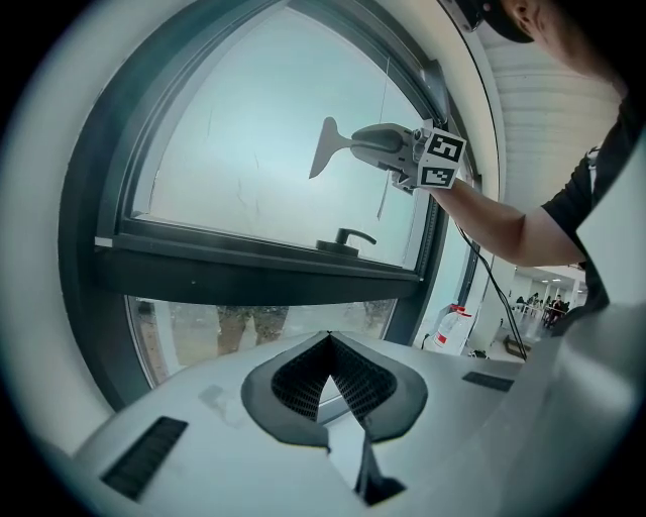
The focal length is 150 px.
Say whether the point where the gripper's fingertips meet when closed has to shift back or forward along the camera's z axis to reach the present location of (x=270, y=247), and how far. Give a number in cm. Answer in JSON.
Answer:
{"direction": "forward", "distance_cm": 12.7}

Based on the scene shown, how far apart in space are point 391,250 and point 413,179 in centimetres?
31.5

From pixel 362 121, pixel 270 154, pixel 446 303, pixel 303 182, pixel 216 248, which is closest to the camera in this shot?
pixel 216 248

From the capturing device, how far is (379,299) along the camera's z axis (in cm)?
43.4

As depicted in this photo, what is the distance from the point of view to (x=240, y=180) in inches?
9.38

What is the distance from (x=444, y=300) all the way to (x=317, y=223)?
159.1 centimetres

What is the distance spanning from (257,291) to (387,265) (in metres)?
0.37

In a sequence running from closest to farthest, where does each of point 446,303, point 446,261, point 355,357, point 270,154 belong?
point 355,357
point 270,154
point 446,261
point 446,303

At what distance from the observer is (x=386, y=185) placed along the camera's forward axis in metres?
0.44

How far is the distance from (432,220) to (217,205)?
687 millimetres

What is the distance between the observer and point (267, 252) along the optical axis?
235mm

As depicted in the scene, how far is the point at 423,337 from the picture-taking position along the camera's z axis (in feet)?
2.21

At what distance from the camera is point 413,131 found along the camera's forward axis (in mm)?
208

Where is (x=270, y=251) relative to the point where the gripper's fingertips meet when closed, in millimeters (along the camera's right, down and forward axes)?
(-96, -63, 127)

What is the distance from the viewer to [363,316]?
557mm

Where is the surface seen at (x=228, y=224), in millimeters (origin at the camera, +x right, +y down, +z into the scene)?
(-171, -60, 242)

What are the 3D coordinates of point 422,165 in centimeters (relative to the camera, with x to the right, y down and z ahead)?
(15.1, -14.4, 19.1)

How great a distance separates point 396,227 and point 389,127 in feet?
1.13

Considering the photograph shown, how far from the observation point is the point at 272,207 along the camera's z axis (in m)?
0.28

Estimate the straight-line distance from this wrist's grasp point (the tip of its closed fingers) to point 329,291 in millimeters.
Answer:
208

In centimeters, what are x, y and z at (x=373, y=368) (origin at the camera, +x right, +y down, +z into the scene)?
(2.5, 5.6, 6.5)

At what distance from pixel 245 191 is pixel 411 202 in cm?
58.1

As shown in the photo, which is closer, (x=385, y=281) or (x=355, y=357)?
(x=355, y=357)

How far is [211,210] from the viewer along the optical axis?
223mm

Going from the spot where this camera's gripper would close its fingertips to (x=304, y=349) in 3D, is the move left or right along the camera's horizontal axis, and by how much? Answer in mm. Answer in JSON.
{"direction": "left", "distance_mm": 20}

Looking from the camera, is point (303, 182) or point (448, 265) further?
point (448, 265)

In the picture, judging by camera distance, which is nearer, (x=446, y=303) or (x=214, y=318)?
(x=214, y=318)
